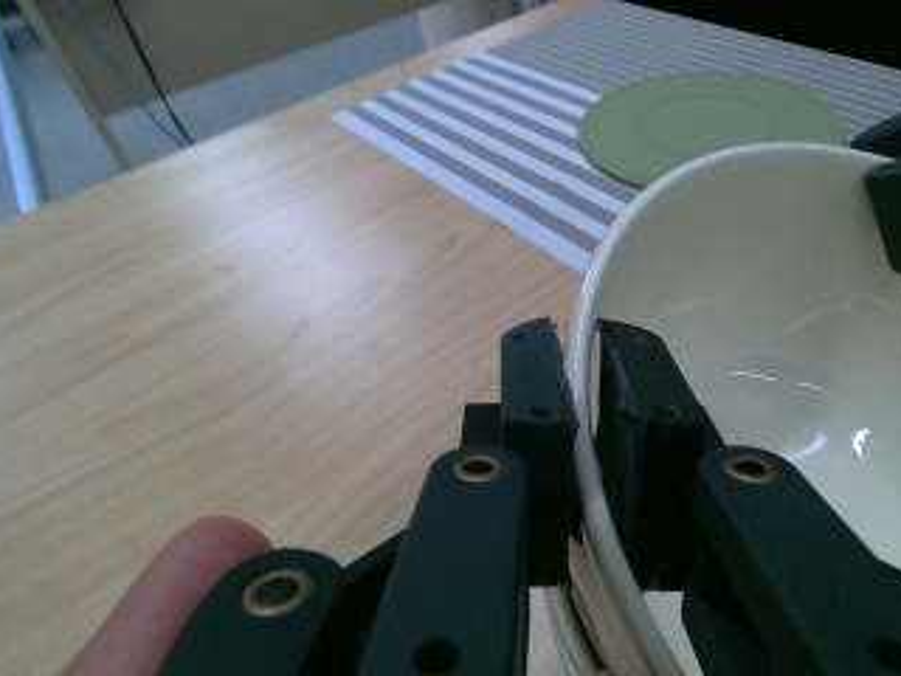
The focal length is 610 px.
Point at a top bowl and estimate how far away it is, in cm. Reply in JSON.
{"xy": [832, 322], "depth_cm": 14.5}
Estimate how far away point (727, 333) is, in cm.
14.5
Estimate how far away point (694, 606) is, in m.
0.074
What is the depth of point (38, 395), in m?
0.284
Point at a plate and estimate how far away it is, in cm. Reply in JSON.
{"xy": [708, 128], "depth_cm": 38.3}
